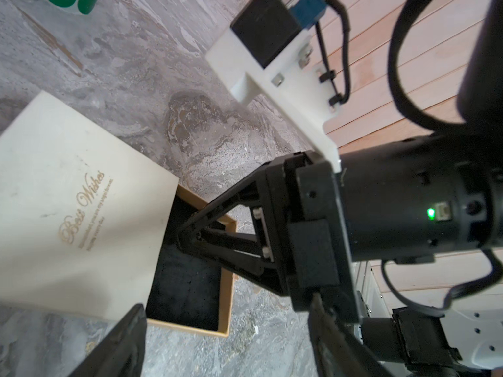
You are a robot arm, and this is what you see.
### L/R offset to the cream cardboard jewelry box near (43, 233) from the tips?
8.2 cm left.

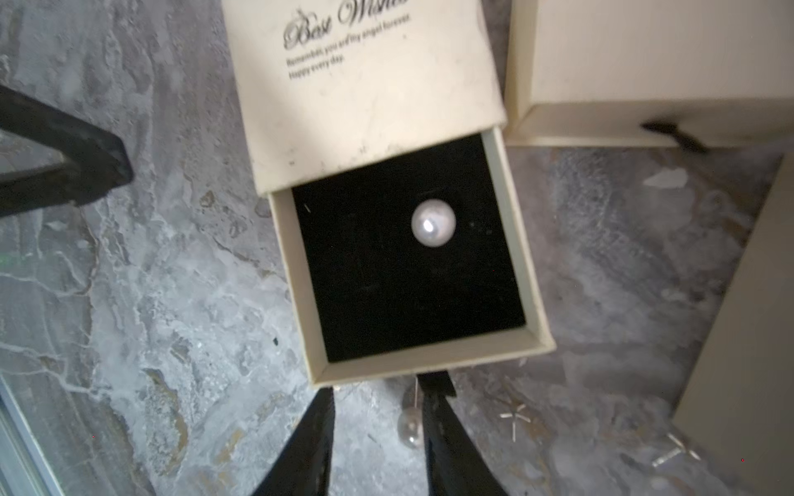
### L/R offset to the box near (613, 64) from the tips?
5.8 cm right.

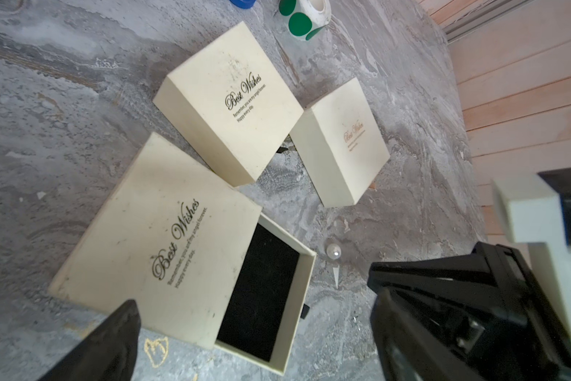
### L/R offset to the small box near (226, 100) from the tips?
1.8 cm left.

